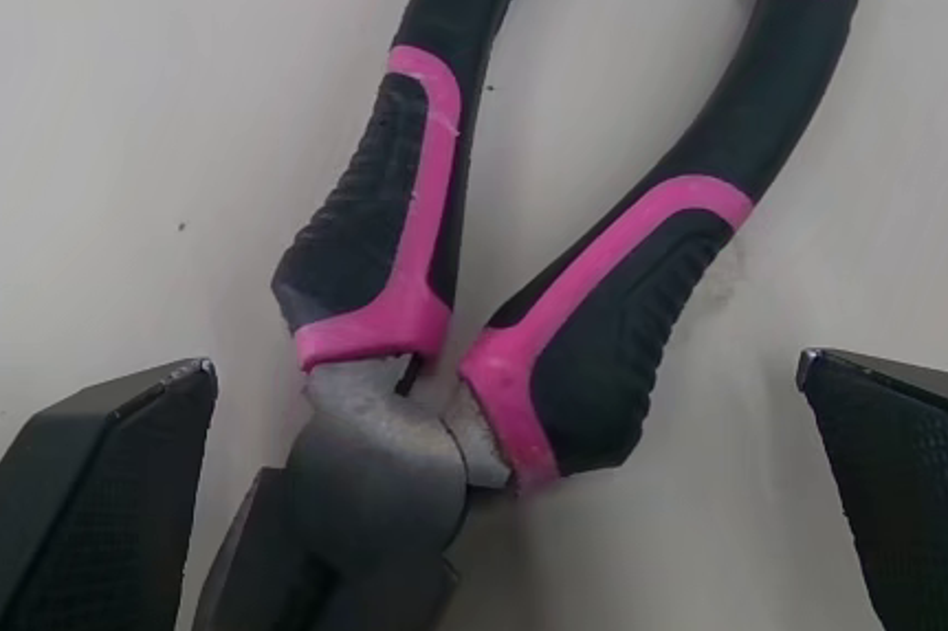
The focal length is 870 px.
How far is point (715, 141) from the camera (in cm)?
10.8
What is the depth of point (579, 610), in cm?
11.1
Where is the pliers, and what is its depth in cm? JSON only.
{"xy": [328, 585], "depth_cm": 9.3}
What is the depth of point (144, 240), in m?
0.132
